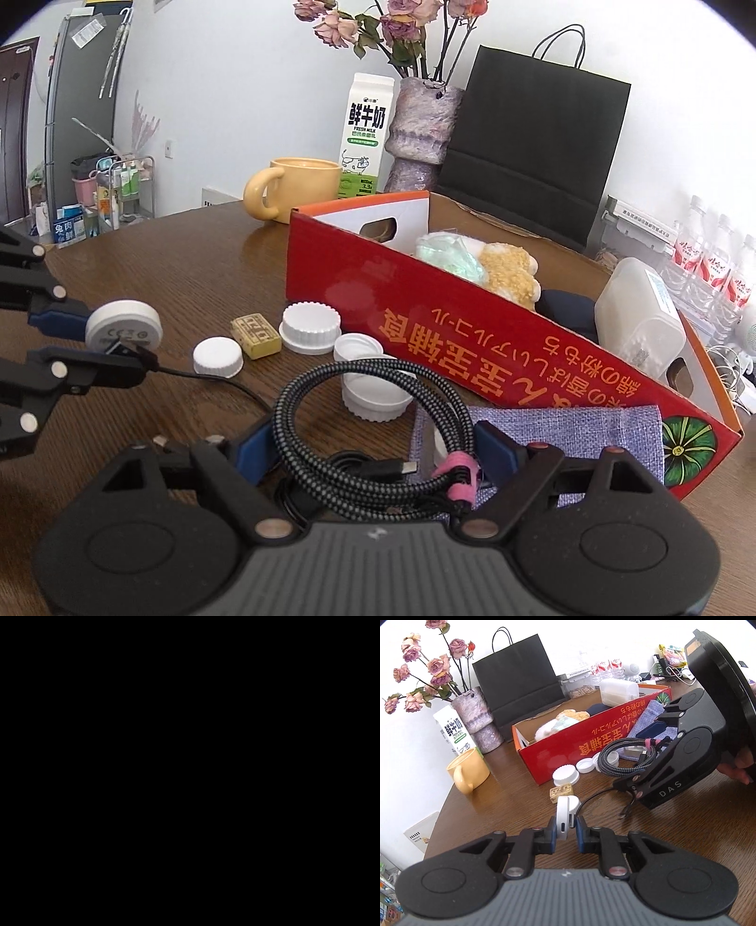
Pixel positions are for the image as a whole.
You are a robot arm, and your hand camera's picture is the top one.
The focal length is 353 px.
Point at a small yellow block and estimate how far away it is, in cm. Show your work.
Pixel: (254, 336)
Edges: (241, 347), (271, 325)
Span in the image = √((271 − 241)² + (347 − 325)²) = 37 px
Physical span ≈ 2.3 cm
Depth = focal length × physical span ÷ span in the image = 353 × 2.3 ÷ 37 = 21.9 cm
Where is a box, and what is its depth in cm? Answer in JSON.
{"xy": [426, 331], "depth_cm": 20.4}
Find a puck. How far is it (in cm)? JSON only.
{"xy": [123, 325], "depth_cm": 12.3}
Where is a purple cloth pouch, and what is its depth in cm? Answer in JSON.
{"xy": [567, 426], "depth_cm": 16.2}
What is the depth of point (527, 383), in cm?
18.1
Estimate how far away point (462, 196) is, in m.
0.517
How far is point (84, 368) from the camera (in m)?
0.110
